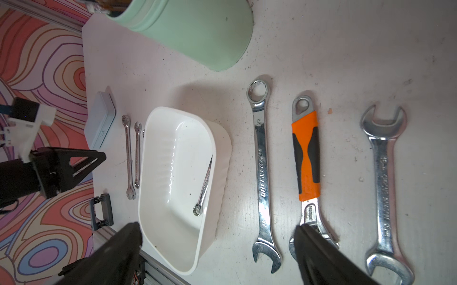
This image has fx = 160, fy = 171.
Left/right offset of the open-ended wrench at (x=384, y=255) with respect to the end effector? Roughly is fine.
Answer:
17cm to the right
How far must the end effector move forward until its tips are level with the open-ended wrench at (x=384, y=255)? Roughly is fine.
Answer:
around 4cm
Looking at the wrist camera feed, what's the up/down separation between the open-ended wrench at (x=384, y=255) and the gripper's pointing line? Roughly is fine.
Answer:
9cm down
